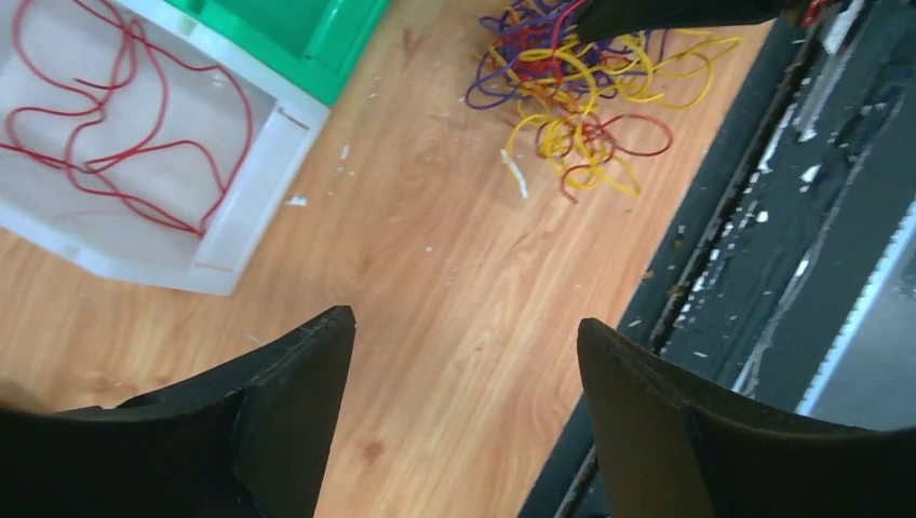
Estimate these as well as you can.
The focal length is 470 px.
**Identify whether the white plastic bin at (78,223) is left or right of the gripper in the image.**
Left.

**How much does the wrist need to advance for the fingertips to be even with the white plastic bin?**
6.7 cm.

